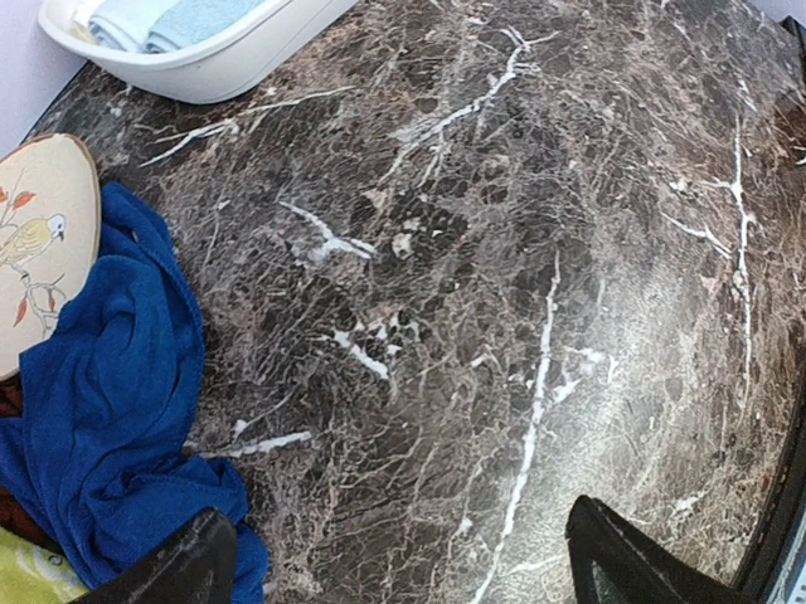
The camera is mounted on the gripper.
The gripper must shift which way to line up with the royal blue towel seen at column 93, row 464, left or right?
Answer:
Left
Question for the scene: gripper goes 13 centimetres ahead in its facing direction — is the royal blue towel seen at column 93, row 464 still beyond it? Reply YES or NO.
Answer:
NO
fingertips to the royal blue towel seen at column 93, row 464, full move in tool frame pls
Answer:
Left by 17.5 centimetres, down by 7.7 centimetres and forward by 7.8 centimetres
